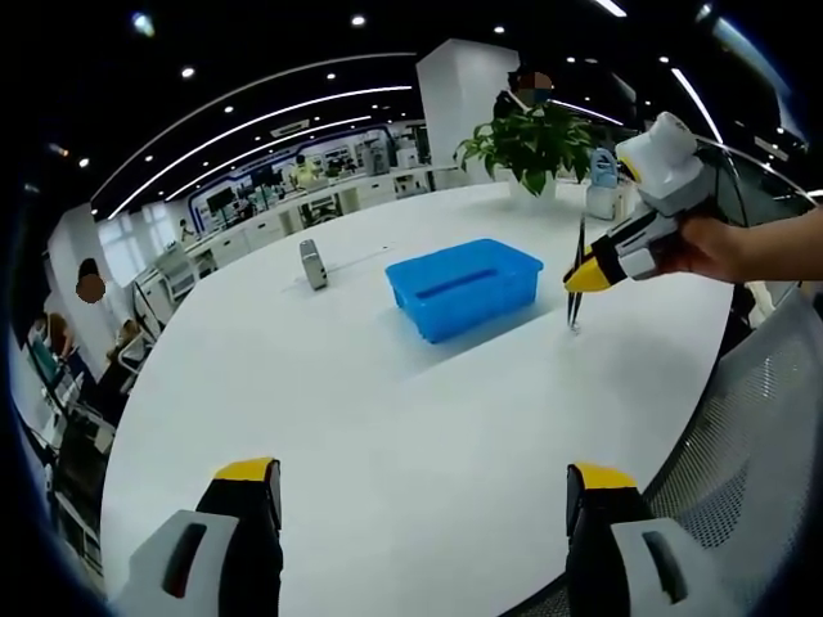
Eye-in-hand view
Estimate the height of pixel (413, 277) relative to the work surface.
About 0.030m.
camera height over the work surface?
About 0.193m.
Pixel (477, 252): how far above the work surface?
About 0.038m.
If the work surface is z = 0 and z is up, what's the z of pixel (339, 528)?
About 0.000m.
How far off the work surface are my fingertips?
About 0.076m.
